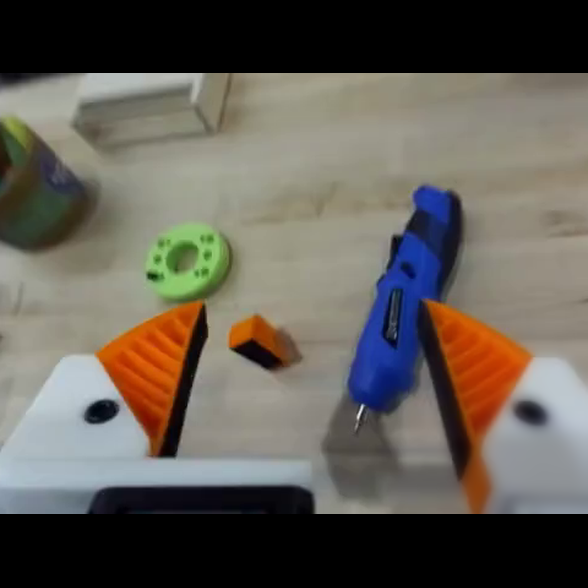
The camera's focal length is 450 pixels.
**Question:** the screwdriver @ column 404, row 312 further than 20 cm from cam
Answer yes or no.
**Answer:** yes

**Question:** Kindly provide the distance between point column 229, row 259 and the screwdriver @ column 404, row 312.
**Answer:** 20.1 cm

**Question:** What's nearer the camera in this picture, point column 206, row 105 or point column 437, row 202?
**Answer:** point column 437, row 202

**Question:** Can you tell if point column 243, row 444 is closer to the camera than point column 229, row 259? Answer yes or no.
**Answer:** yes

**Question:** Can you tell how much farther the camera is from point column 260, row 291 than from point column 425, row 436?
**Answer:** 9.3 cm

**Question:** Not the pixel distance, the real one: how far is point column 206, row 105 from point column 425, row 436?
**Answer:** 43.1 cm

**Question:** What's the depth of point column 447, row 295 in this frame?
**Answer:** 38.5 cm

